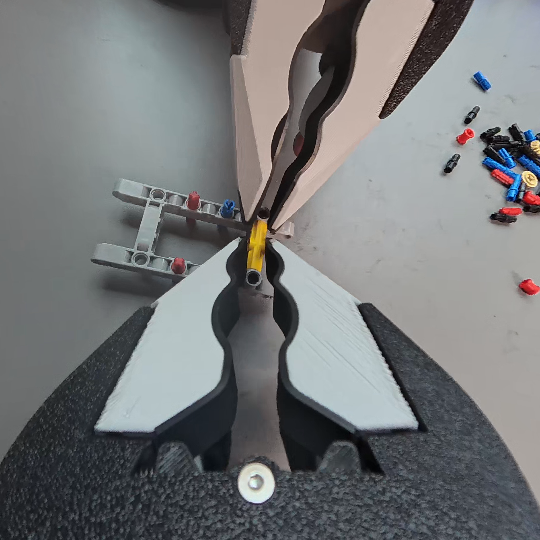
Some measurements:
Q1. Give the depth of point (487, 438) relative to the camera. Report lengths in cm.
A1. 6

Q2. Estimate depth: point (338, 282). Report lengths in cm.
A2. 18

Q3. How far does point (458, 492) lie from the point of view of this shot in cm?
A3. 5

